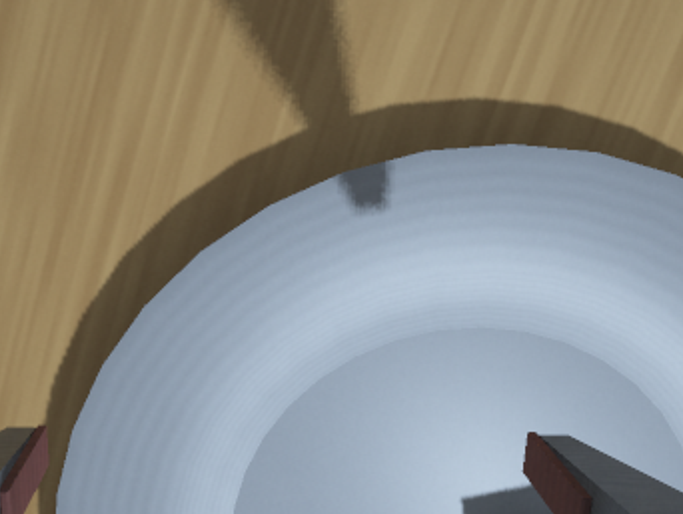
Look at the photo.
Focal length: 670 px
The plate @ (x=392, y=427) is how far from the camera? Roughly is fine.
I'd estimate 214 millimetres.
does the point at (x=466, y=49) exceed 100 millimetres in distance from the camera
yes
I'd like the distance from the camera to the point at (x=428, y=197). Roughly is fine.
Around 189 millimetres.
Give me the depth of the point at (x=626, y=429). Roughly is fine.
Looks like 224 millimetres.
